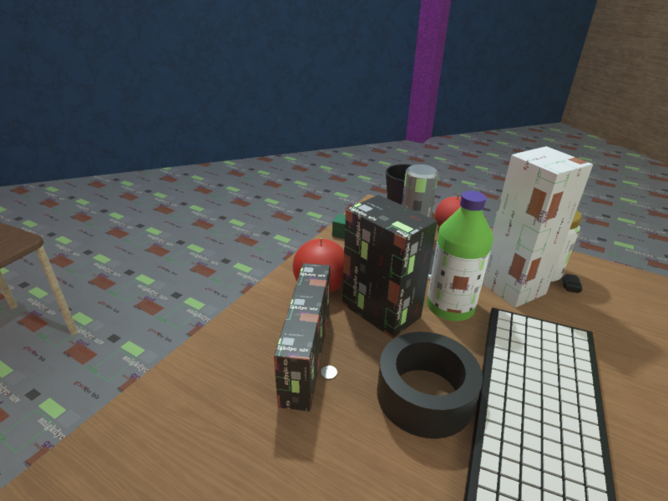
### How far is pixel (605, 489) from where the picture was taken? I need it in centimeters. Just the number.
41.0

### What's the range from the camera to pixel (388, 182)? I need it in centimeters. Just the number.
83.7

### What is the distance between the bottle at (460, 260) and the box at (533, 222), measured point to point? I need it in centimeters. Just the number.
11.2

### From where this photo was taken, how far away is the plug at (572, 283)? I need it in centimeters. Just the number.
67.9

